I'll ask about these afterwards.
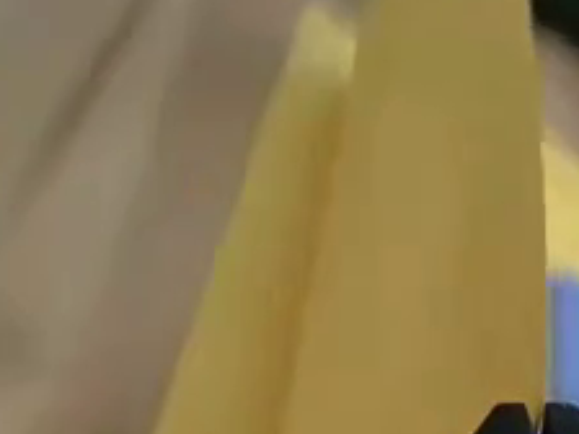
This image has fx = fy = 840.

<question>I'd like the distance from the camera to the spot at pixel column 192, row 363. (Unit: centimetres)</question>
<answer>roughly 20.5 centimeters</answer>
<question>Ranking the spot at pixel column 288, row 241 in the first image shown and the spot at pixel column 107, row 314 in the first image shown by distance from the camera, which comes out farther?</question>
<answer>the spot at pixel column 288, row 241 in the first image shown</answer>
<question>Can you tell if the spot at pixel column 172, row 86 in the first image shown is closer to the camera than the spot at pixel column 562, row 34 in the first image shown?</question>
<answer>yes</answer>
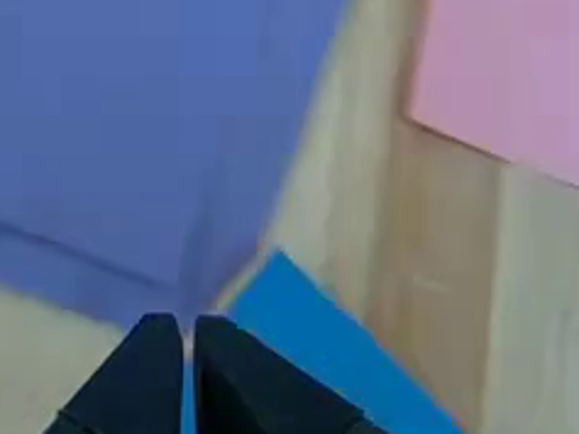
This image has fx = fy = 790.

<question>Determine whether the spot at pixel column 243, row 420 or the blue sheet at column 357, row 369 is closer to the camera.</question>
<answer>the spot at pixel column 243, row 420</answer>
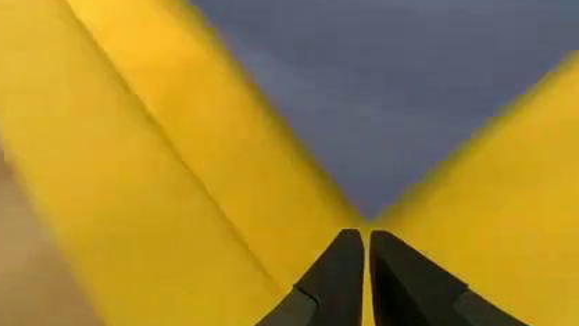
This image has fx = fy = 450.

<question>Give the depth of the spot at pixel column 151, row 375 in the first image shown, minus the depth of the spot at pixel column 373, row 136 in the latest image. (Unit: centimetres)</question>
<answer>5.4 centimeters</answer>
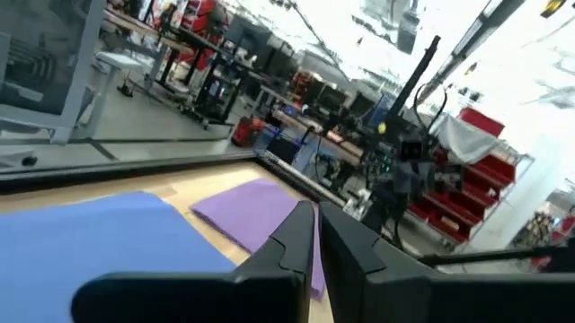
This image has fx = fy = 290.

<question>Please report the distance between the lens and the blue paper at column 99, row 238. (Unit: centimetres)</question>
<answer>roughly 31.2 centimeters</answer>
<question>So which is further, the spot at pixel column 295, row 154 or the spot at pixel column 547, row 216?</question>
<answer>the spot at pixel column 547, row 216</answer>
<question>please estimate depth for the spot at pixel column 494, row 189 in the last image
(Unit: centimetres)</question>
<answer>roughly 278.0 centimeters</answer>
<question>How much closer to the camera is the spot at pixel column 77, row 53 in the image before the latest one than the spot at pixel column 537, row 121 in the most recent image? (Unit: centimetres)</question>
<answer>328.3 centimeters</answer>
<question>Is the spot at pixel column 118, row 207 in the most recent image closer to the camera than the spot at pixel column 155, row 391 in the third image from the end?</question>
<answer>no</answer>
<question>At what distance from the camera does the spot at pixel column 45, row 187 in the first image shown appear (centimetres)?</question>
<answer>roughly 22.0 centimeters</answer>
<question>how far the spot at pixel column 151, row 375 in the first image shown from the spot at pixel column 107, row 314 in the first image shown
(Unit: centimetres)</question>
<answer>roughly 1.8 centimeters</answer>
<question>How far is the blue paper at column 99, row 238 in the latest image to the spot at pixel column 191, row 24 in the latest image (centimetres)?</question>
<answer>roughly 402.6 centimeters</answer>
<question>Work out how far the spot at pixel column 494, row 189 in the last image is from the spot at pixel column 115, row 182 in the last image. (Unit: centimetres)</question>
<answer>roughly 325.6 centimeters</answer>
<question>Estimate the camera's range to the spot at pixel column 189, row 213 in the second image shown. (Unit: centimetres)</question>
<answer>roughly 14.7 centimeters</answer>
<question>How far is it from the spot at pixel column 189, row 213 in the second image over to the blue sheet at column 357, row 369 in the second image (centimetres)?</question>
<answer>roughly 4.6 centimeters</answer>
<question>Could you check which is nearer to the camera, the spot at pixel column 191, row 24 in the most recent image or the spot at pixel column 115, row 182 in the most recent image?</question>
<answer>the spot at pixel column 115, row 182 in the most recent image</answer>
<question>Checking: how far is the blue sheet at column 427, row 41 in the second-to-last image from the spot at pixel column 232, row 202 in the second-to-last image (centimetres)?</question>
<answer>roughly 8.1 centimeters</answer>
